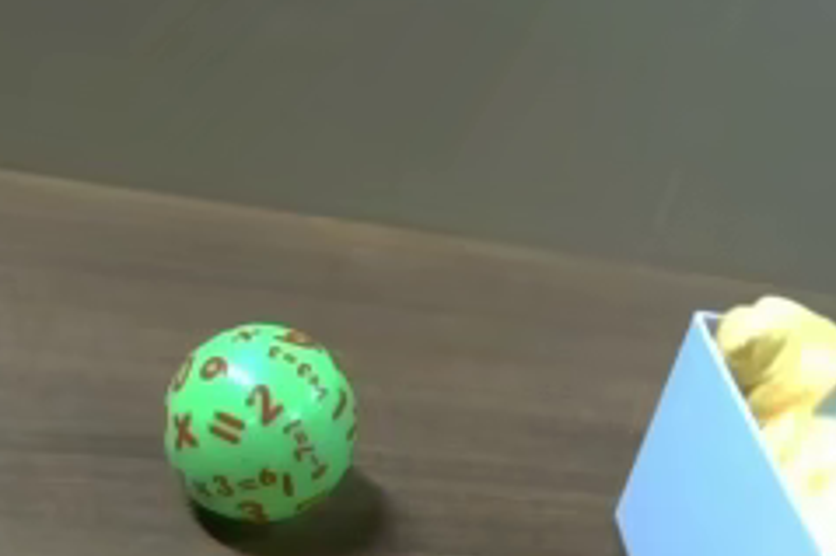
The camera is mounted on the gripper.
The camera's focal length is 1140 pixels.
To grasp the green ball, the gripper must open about two inches.
